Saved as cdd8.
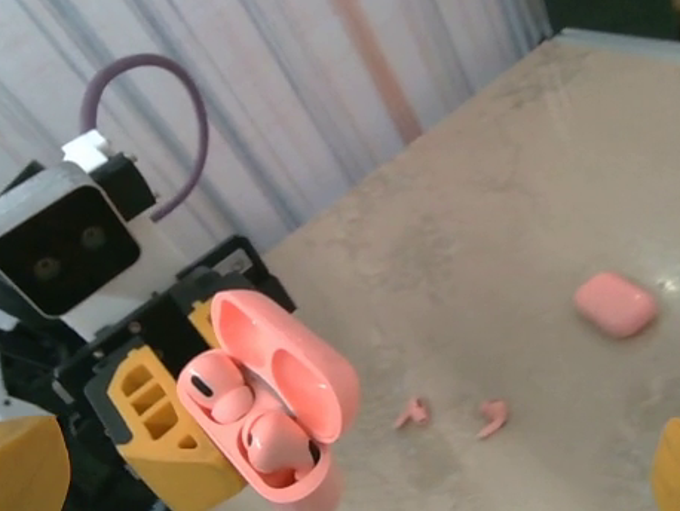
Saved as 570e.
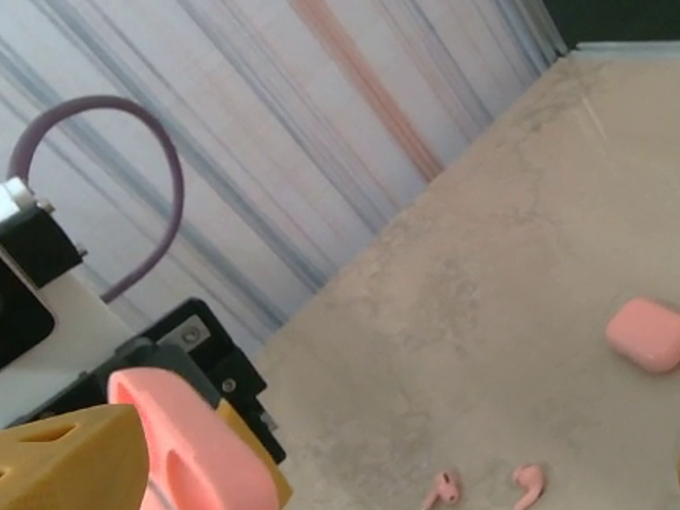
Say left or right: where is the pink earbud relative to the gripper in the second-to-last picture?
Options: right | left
left
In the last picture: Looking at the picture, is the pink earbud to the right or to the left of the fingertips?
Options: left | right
right
